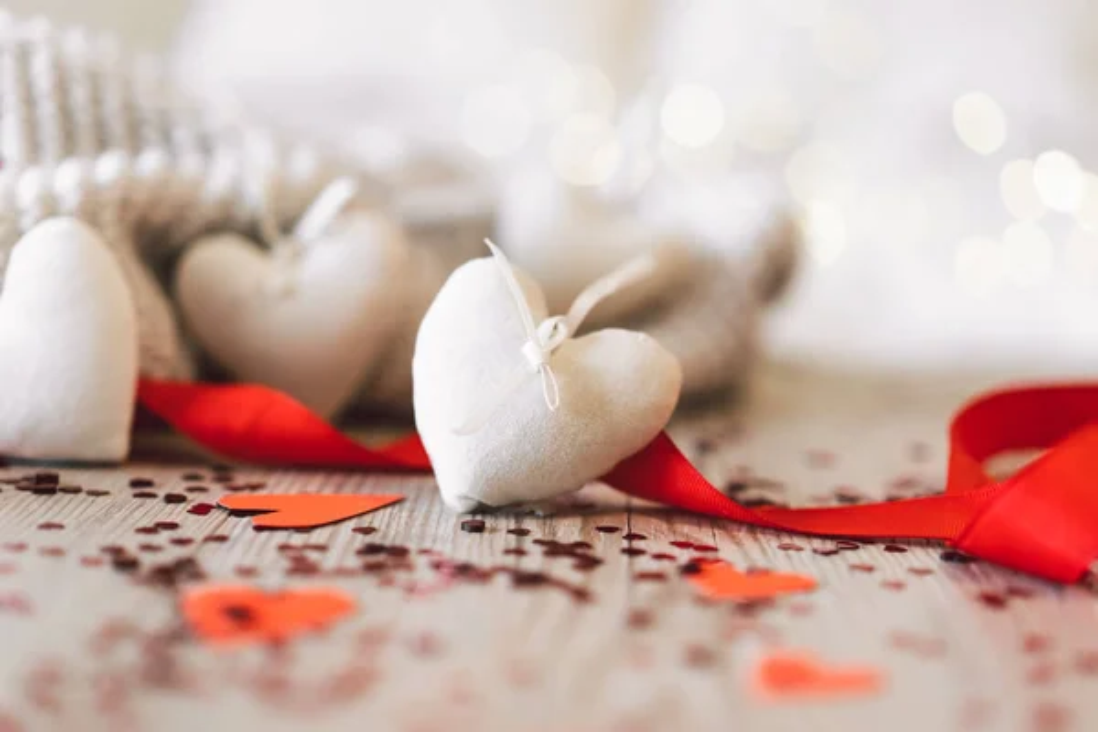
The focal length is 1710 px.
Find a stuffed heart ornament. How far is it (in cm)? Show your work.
Pixel: (531, 388)
Edges: (414, 387), (678, 390)
Size in the image = √((678 - 414)² + (390 - 387)²) = 264 px
Physical size ≈ 6.5 cm
Depth = focal length × physical size / size in the image = 1710 × 6.5 / 264 = 42.1 cm
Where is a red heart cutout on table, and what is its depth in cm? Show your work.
Pixel: (304, 507)
Edges: (220, 505), (403, 498)
Size in the image = √((403 - 220)² + (505 - 498)²) = 183 px
Physical size ≈ 4.5 cm
Depth = focal length × physical size / size in the image = 1710 × 4.5 / 183 = 42.0 cm
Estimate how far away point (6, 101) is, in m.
0.516
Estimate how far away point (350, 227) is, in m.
0.528
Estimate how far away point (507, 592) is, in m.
0.368
